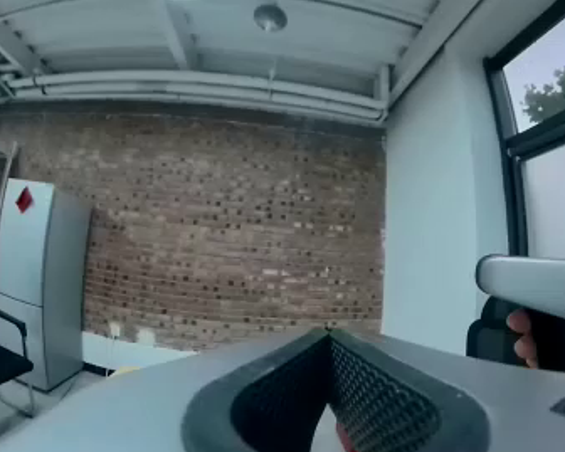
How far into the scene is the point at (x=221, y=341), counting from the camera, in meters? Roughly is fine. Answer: 1.98
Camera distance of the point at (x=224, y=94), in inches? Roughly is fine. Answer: 75
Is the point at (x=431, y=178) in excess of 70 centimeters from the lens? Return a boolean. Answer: True
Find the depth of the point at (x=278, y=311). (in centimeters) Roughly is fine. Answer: 203
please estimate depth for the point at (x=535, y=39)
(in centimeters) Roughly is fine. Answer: 78
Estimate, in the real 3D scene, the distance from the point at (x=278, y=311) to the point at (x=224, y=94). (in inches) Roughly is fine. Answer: 71
